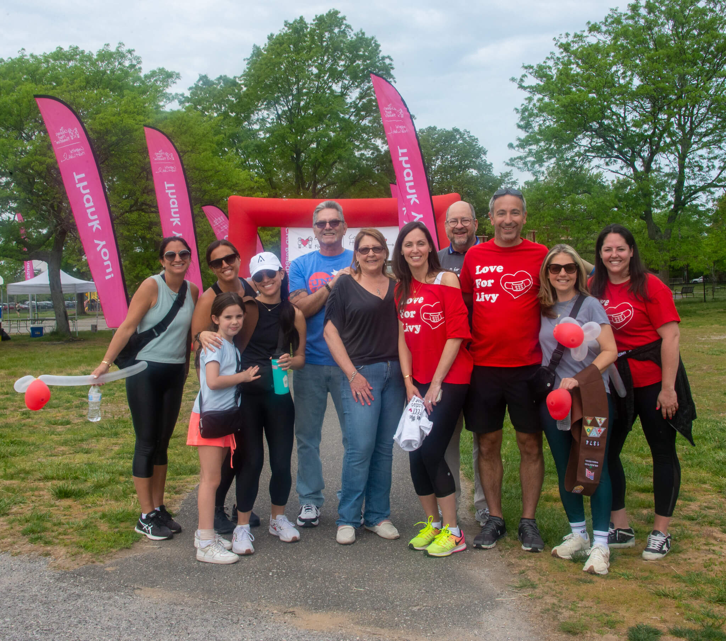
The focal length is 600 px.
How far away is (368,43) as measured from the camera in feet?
115

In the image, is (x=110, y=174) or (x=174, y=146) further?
(x=110, y=174)

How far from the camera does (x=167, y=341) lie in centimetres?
389

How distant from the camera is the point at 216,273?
395cm

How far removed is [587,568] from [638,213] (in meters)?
25.0

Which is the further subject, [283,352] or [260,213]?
[260,213]

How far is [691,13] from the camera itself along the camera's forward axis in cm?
2516

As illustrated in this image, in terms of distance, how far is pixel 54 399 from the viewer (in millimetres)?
9508

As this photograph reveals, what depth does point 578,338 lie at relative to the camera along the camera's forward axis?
127 inches

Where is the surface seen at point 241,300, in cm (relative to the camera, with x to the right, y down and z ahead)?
(-75, -12, 374)

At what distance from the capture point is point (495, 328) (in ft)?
12.1

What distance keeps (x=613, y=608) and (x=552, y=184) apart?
83.9 feet

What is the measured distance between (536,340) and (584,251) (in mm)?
26550

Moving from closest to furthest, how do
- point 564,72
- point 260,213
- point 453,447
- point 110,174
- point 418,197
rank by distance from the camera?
point 453,447 < point 418,197 < point 260,213 < point 110,174 < point 564,72

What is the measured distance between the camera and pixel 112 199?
21188 mm

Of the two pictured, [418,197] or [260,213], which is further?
[260,213]

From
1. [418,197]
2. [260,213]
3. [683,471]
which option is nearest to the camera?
[683,471]

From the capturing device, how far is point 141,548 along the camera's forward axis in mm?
3723

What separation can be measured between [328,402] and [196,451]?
3.92 metres

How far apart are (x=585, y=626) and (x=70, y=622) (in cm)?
235

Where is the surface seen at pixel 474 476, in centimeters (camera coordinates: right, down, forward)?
(90, 127, 491)

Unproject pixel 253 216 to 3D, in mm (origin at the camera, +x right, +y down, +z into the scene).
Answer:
(-2032, -1946, 11242)

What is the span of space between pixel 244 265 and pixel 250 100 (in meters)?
25.9
